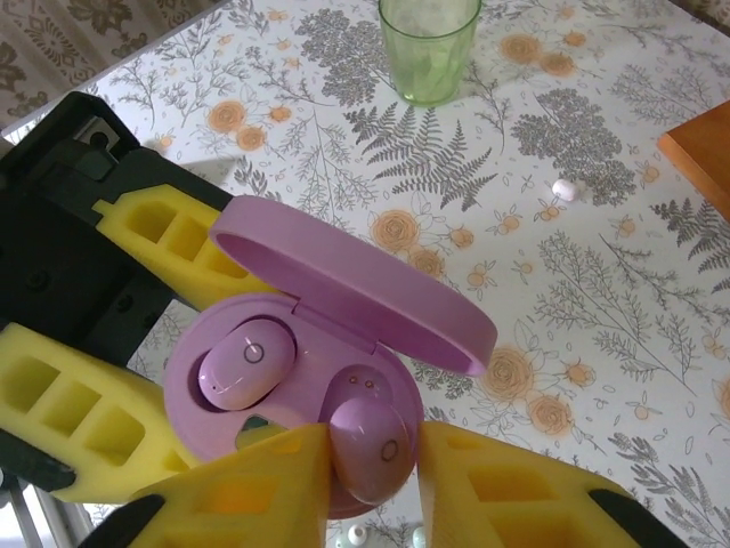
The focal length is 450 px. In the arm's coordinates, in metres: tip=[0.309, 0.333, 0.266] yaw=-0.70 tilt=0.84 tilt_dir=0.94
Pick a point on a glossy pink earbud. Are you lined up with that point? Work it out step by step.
Glossy pink earbud: pixel (371, 443)
Spot straight below the gripper: (373, 443)
Error right in the image ≈ 0.000 m
Error up in the image ≈ 0.000 m
Image right, in the arm's axes = (cos(yaw), sin(yaw)) = (cos(-0.70), sin(-0.70)) = (0.765, -0.644)
Image up, in the arm's axes = (-sin(yaw), cos(yaw)) = (0.644, 0.765)
Move = error right × image right + error up × image up = 0.000 × (0.765, -0.644) + 0.000 × (0.644, 0.765) = (0.000, 0.000) m
New position = tip + move = (0.309, 0.333) + (0.000, 0.000) = (0.309, 0.333) m
Length of the move = √(0.000² + 0.000²) = 0.000 m
Lined up (within 0.02 m)? 0.000 < 0.02, so yes
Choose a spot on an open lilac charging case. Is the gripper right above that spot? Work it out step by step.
Open lilac charging case: pixel (299, 370)
Spot straight below the gripper: (373, 443)
Error right in the image ≈ -0.017 m
Error up in the image ≈ 0.016 m
Image right, in the arm's axes = (cos(yaw), sin(yaw)) = (cos(-0.70), sin(-0.70)) = (0.765, -0.644)
Image up, in the arm's axes = (-sin(yaw), cos(yaw)) = (0.644, 0.765)
Move = error right × image right + error up × image up = -0.017 × (0.765, -0.644) + 0.016 × (0.644, 0.765) = (-0.003, 0.023) m
New position = tip + move = (0.309, 0.333) + (-0.003, 0.023) = (0.306, 0.356) m
Length of the move = √((-0.003)² + 0.023²) = 0.023 m
Lined up (within 0.02 m)? 0.023 ≥ 0.02, so no
